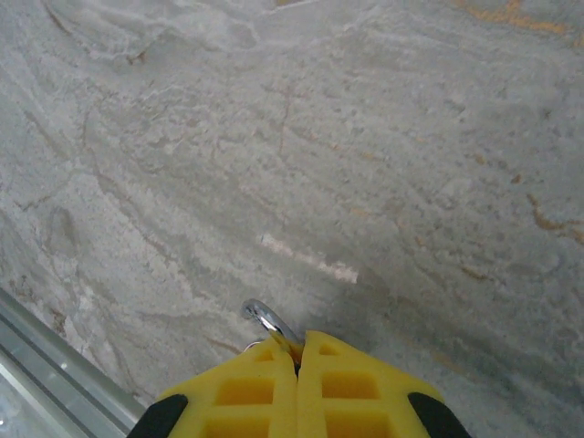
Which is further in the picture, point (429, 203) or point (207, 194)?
point (207, 194)

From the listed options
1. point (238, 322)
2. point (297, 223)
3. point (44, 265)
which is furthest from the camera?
point (44, 265)

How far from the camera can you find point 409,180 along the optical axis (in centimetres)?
9.7

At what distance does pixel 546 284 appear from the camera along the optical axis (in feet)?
0.275

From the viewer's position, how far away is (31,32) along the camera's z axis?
0.179 m

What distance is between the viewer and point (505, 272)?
0.088 m

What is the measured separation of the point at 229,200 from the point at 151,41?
7.0cm

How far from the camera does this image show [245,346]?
139 millimetres

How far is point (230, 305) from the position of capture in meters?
0.140

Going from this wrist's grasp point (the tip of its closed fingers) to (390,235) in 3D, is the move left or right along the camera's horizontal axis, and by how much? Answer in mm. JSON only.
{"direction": "right", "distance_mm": 26}

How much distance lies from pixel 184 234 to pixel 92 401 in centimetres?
14.4

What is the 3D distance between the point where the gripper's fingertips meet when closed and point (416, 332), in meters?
0.036

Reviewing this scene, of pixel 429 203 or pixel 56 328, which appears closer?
pixel 429 203

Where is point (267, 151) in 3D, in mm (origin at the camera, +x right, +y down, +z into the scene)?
(-9, -22, 118)

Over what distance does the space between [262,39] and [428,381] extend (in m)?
0.116

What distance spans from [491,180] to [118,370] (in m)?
0.198

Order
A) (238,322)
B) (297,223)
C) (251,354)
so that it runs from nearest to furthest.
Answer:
1. (251,354)
2. (297,223)
3. (238,322)

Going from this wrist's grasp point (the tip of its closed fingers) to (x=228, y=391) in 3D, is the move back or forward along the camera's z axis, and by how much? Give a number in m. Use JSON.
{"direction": "back", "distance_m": 0.022}

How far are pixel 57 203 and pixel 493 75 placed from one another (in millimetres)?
211

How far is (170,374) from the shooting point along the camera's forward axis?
165mm

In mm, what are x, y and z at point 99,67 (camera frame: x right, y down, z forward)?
(-86, -66, 156)

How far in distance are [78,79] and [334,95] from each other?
0.132m

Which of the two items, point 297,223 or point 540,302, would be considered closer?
point 540,302

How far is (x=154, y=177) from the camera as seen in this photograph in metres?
0.149

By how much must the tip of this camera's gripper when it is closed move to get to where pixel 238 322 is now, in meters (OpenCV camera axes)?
(-0.022, 0.005, 0.045)

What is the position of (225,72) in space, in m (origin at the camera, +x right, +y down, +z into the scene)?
(-0.023, -0.050, 0.122)

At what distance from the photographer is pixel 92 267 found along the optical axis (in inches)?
7.35
